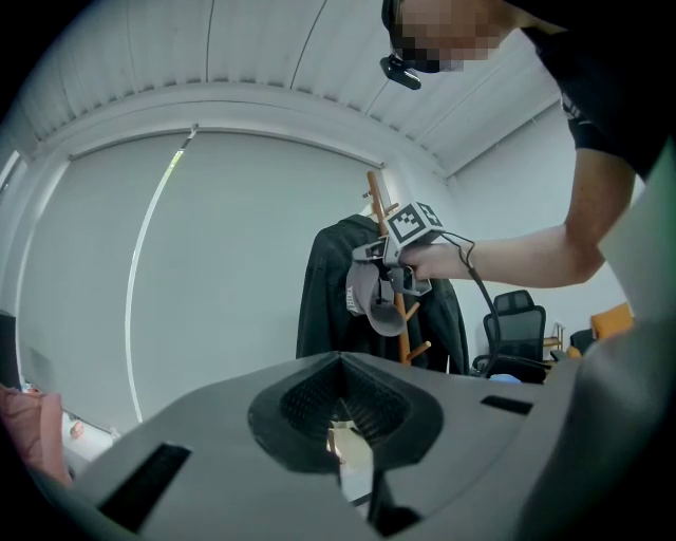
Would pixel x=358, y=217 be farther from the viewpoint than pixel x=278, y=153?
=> no
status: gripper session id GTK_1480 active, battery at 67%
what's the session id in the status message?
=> GTK_1480
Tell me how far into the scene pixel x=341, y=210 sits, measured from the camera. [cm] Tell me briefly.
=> 111.0 cm.
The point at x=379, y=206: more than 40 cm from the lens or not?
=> yes
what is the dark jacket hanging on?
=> a wooden coat rack
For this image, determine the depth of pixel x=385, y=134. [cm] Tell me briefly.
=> About 124.4 cm.
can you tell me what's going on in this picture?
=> a fisheye view from a gripper shows a person in a dark top reaching out with another hand-held gripper in a white-walled room, near a wooden rack with dark clothing on it.
